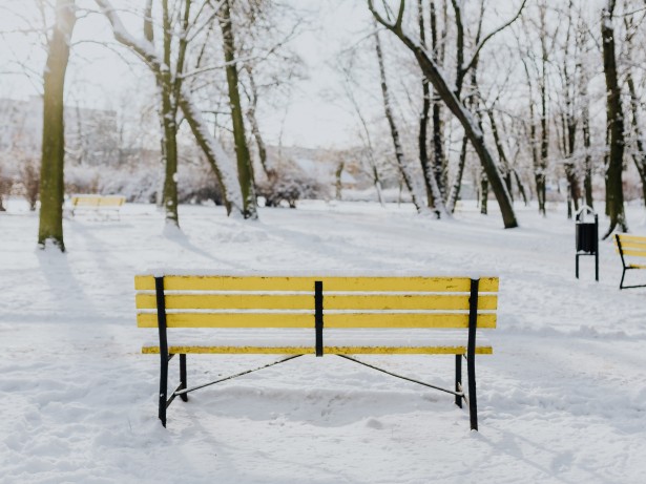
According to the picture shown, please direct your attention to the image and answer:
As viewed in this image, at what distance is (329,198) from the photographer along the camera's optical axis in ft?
127

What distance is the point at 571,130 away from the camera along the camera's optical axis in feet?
94.6

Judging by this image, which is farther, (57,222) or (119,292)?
(57,222)

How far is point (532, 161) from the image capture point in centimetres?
3746

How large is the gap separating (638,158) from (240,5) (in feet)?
55.9

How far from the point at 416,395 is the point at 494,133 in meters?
28.6

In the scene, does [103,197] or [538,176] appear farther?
[538,176]

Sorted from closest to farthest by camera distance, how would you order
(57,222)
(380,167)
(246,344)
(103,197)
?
(246,344)
(57,222)
(103,197)
(380,167)

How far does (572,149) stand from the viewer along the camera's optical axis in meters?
28.9

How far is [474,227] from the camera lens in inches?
841

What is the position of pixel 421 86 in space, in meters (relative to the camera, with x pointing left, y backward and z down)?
(-4.40, -27.40, -6.93)

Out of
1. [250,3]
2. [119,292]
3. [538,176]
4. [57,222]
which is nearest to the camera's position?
[119,292]

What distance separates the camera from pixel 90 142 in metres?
81.4

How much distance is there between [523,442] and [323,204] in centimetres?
4445

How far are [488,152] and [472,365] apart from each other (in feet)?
56.5

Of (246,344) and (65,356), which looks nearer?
(246,344)

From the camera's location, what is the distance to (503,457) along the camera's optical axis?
3354 millimetres

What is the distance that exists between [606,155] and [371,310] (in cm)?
2492

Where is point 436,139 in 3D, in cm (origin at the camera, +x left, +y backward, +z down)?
(-491, -2656, -445)

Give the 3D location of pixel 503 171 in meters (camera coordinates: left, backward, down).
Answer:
(-10.41, -35.14, -4.06)

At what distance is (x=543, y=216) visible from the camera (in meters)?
33.2

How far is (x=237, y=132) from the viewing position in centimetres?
2082

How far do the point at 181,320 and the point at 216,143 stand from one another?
15.7 metres
